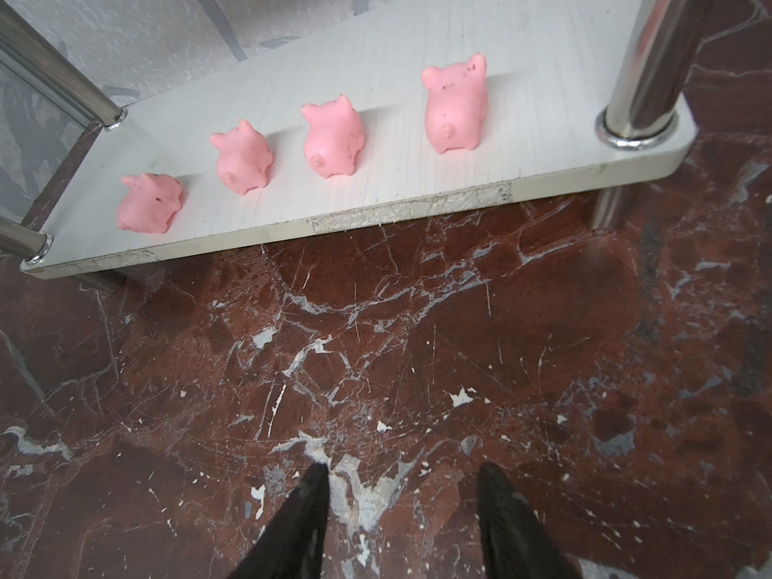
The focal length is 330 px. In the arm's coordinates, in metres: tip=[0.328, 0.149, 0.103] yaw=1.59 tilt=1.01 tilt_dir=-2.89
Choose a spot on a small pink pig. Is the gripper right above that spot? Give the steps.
Small pink pig: pixel (457, 101)
Going straight down, the gripper lands at: (457, 480)
Offset right in the image ≈ 0.033 m
Offset up in the image ≈ 0.150 m
Image right, in the arm's axes = (cos(yaw), sin(yaw)) = (cos(1.59), sin(1.59)) = (-0.019, 1.000)
Image up, in the arm's axes = (-sin(yaw), cos(yaw)) = (-1.000, -0.019)
Move = offset right * image right + offset up * image up = 0.033 * (-0.019, 1.000) + 0.150 * (-1.000, -0.019) = (-0.151, 0.030) m
New position = tip + move = (0.328, 0.149) + (-0.151, 0.030) = (0.177, 0.179) m
Length of the move = sqrt((-0.151)^2 + 0.030^2) = 0.154 m
Lined up (within 0.02 m)? 0.154 >= 0.02, so no
